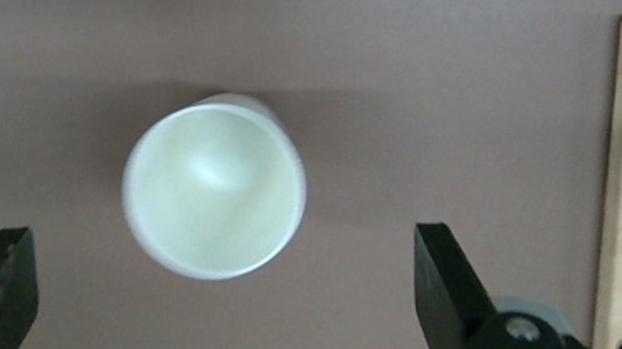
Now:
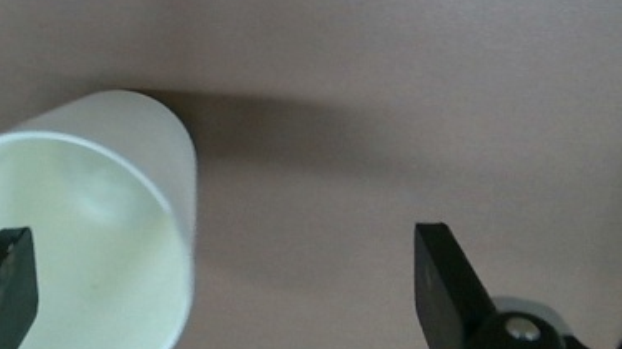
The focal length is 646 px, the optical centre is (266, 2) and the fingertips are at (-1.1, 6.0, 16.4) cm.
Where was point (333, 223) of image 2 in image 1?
[372, 174]
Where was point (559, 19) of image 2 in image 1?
[517, 16]
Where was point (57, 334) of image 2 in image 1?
[211, 245]
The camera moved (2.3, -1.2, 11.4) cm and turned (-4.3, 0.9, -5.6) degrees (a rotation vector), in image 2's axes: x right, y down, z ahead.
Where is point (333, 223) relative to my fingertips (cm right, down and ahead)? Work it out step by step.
In image 1: (372, 174)
Lens distortion: small
Without the rotation = (372, 174) rotated by (4.3, -0.9, 5.6) degrees = (345, 132)
Parallax in y = 132 - 223 = -91 px
Pixels from centre = 132 - 2 = 130 px
Depth = (focal length * move down - pixels from centre * move ahead) / parallax = (646 * (-1.2) - 130 * 11.4) / (-91) = (-775.2 - 1482) / (-91) = -2257.2 / (-91) = 24.8 cm
Right of the camera = (x - centre x) * depth / focal length = (333 - 266) * 24.8 / 646 = 2.6 cm
Down from the camera = (y - centre y) * depth / focal length = (223 - 2) * 24.8 / 646 = 8.5 cm
From the fingertips = (right, down, depth) - fingertips = (2.6, 8.5, 24.8) - (-1.1, 6.0, 16.4) = (3.7, 2.5, 8.4) cm
Between the fingers? no
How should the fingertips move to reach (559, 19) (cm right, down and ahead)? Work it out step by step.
In image 1: (517, 16)
Lens distortion: small
Without the rotation = (517, 16) rotated by (4.3, -0.9, 5.6) degrees = (505, -9)
Parallax in x = 505 - 559 = -54 px
Pixels from centre = 505 - 266 = 239 px
Depth = (focal length * move right - pixels from centre * move ahead) / parallax = (646 * 2.3 - 239 * 11.4) / (-54) = (1485.8 - 2724.6) / (-54) = -1238.8 / (-54) = 22.9 cm
Right of the camera = (x - centre x) * depth / focal length = (559 - 266) * 22.9 / 646 = 10.4 cm
Down from the camera = (y - centre y) * depth / focal length = (19 - 2) * 22.9 / 646 = 0.6 cm
From the fingertips = (right, down, depth) - fingertips = (10.4, 0.6, 22.9) - (-1.1, 6.0, 16.4) = (11.5, -5.4, 6.5) cm
Between the fingers? no
